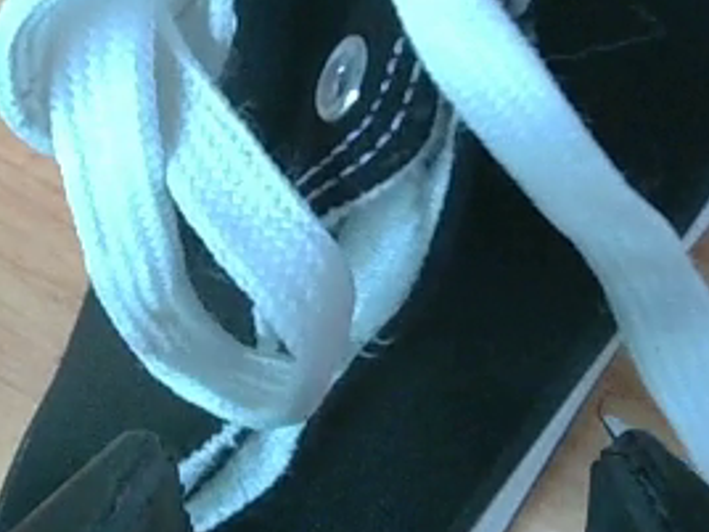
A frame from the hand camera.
Point to a sneaker, then give the depth in cm. Write none for anything that's not in the picture.
=> [638, 14], 12.1 cm
